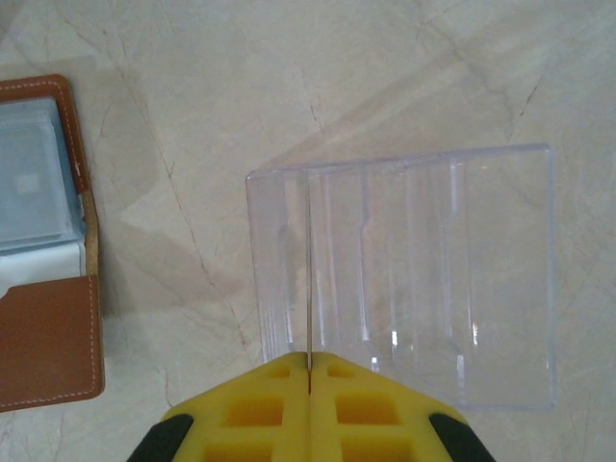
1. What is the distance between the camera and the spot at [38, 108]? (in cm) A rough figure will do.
18 cm
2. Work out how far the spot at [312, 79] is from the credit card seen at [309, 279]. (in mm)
103 mm
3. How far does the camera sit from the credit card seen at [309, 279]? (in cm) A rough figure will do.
20 cm
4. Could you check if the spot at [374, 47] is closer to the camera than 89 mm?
No
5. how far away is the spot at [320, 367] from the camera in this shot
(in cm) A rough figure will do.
8 cm
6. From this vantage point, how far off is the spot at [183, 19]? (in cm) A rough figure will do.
19 cm
